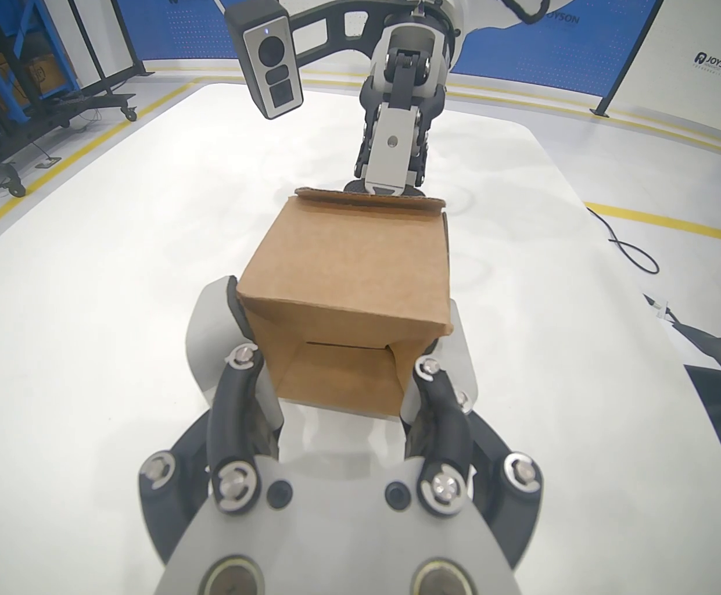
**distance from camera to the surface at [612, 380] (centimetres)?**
The camera is 19.2 cm from the surface at [612, 380].

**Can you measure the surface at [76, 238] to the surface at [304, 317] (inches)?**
It's about 10.3 in.

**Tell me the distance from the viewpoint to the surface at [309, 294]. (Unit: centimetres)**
That's 10.2 cm.

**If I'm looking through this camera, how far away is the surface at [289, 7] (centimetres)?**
That's 210.7 cm.

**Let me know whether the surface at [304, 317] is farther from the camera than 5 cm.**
Yes.

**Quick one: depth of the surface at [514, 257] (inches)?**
10.4 in, roughly.

